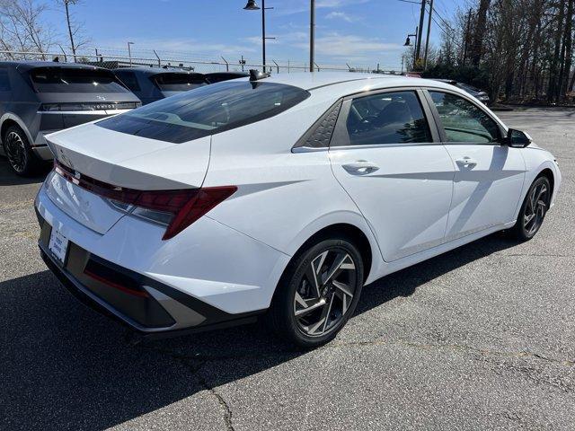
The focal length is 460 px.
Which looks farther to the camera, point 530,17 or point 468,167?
point 530,17

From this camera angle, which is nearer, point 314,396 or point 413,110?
point 314,396

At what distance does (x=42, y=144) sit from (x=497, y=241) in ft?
19.1

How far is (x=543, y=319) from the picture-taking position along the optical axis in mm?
3279

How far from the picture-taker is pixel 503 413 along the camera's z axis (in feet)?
7.73

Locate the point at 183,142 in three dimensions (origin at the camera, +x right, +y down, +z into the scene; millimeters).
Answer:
(-527, -372, 2352)

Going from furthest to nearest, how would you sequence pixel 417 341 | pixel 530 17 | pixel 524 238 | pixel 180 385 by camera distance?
pixel 530 17 → pixel 524 238 → pixel 417 341 → pixel 180 385

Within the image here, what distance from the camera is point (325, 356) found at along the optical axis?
109 inches

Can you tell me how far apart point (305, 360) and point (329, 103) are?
153 cm

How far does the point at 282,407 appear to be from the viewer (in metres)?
2.34

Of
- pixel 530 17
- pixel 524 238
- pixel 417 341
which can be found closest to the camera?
pixel 417 341

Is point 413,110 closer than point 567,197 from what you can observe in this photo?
Yes

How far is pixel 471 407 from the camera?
2395 mm

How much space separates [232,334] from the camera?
2.96 meters

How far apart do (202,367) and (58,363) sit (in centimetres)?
80

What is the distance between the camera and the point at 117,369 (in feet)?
8.42

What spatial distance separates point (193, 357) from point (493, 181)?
110 inches

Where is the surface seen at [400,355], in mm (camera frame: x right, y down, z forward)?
(683, 846, 2807)

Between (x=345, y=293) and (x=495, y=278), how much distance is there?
68.0 inches

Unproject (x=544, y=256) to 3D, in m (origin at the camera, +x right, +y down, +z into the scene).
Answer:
(2.46, 0.39, 4.45)

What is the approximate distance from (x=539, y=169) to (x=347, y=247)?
2795mm

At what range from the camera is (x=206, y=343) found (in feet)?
9.38

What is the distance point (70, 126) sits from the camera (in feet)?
21.0
